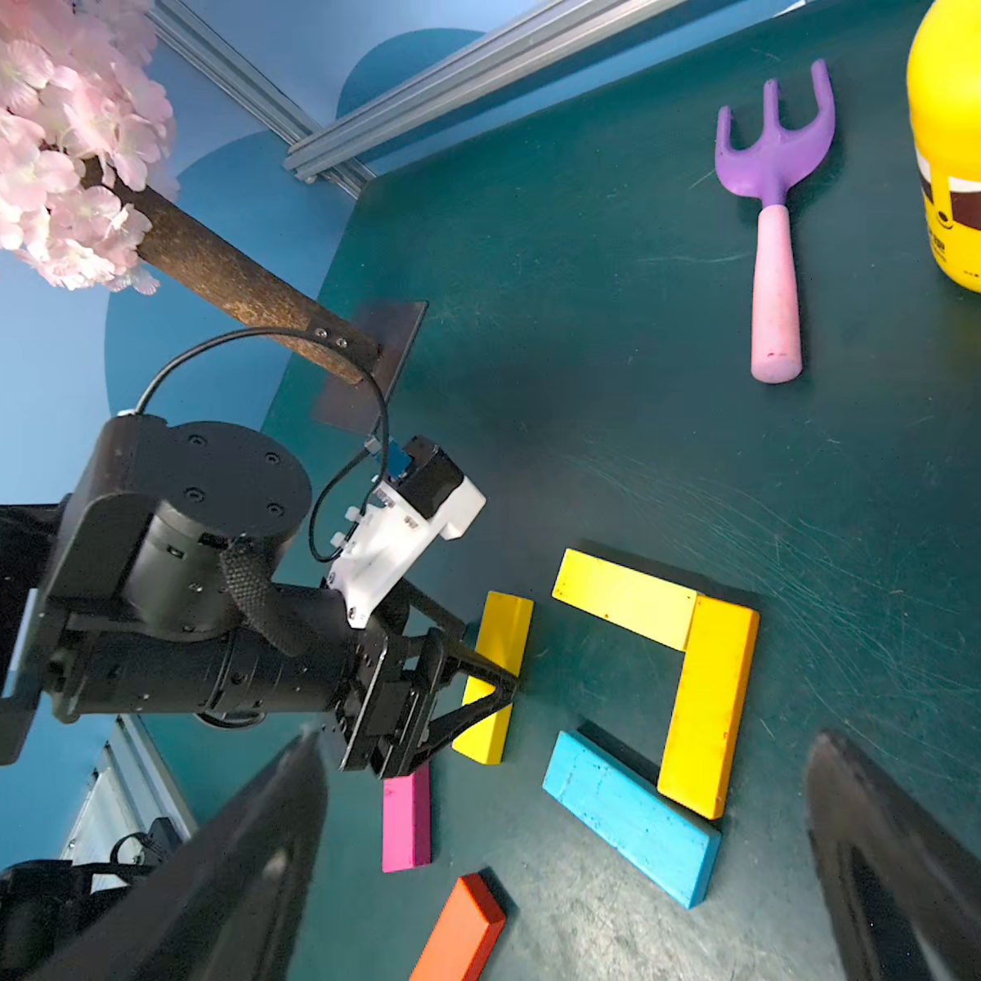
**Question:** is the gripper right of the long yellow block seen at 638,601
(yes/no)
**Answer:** no

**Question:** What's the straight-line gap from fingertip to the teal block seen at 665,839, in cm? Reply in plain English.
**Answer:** Around 19.7 centimetres to the teal block seen at 665,839.

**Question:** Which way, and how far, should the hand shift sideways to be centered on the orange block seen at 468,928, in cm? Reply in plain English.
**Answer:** Something like 4.6 centimetres to the left.

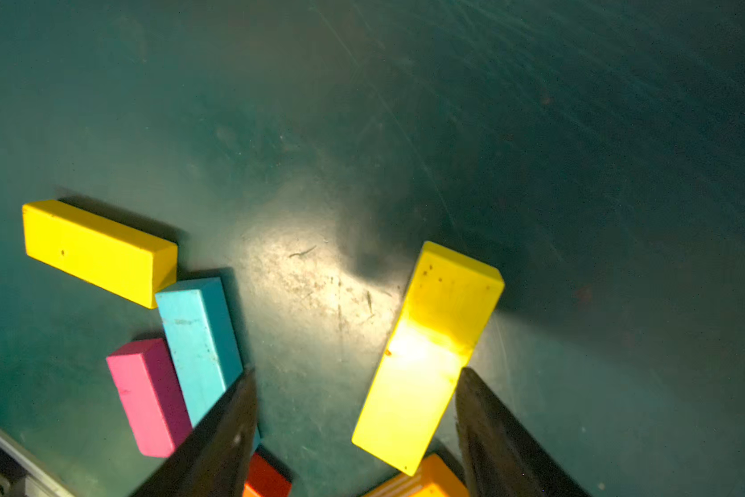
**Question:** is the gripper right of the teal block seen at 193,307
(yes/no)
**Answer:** yes

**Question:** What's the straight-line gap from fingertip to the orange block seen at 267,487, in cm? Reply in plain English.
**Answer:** Around 10.9 centimetres to the orange block seen at 267,487.

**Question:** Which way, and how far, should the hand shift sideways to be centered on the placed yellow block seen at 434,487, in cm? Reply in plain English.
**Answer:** Something like 3.5 centimetres to the right.

